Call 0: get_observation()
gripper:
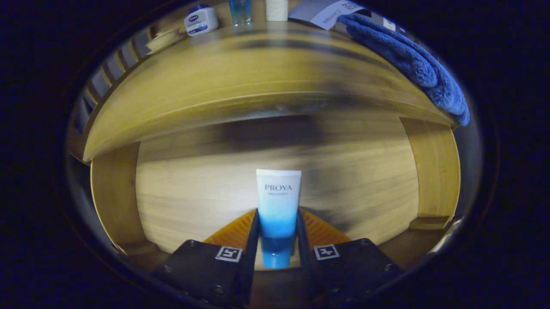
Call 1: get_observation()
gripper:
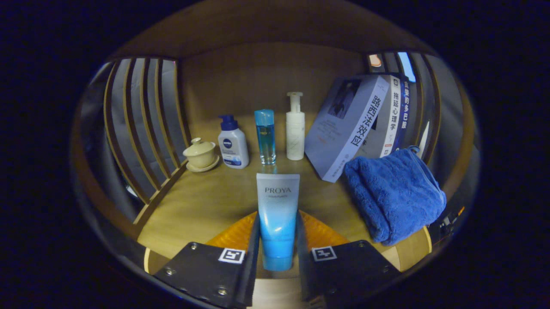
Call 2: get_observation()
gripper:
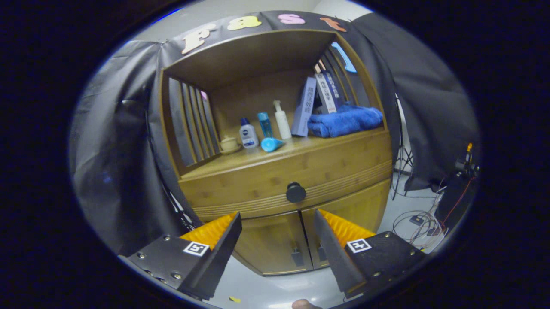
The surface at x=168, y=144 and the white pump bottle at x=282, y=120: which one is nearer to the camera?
The surface at x=168, y=144.
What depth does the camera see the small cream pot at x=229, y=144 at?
Approx. 53.0 cm.
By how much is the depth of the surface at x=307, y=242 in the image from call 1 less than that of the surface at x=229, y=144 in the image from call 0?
9.4 cm.
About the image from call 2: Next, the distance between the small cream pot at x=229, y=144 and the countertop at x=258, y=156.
Approx. 28.3 cm.
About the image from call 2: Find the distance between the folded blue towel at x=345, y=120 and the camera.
Approx. 27.6 cm.
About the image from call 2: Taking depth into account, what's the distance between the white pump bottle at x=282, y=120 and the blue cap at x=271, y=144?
Approx. 30.0 cm.
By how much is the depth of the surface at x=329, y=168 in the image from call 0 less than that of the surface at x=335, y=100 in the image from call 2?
26.3 cm.
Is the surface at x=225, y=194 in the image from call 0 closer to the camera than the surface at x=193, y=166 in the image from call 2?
Yes.
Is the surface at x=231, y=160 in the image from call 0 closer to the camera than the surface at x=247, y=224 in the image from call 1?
No.
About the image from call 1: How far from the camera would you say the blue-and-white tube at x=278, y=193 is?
Approx. 12.0 cm.
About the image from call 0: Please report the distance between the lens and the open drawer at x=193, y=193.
Approx. 15.6 cm.
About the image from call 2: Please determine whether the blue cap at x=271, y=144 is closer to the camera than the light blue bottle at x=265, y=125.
Yes.
